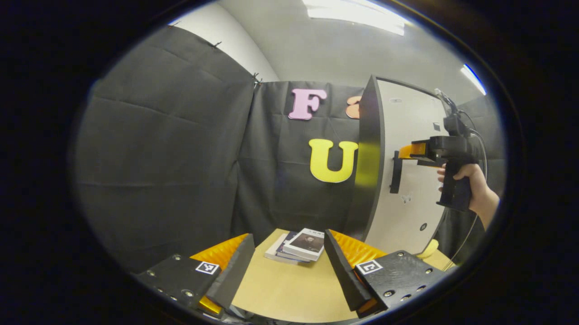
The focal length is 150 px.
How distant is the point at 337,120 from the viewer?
3.606 ft

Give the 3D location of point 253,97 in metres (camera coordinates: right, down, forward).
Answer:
(-0.335, -0.741, 1.242)

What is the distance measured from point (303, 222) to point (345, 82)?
10.064 ft

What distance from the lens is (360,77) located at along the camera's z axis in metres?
2.150

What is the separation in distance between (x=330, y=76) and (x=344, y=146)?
94.55 inches

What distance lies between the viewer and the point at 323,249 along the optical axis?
0.613 metres

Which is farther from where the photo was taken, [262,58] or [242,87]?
[262,58]

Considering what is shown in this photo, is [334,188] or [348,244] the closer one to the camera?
[348,244]

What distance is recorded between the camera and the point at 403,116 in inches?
16.64

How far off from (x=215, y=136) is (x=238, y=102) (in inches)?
17.20

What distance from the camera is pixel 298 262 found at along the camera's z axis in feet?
1.920

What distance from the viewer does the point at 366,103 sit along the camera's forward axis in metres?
0.623

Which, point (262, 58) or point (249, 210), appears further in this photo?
point (262, 58)

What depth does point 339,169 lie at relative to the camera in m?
1.023

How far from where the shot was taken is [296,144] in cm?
113.0

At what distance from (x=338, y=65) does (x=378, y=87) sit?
2426 millimetres

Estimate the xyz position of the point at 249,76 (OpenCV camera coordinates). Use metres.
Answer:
(-0.394, -1.027, 1.186)
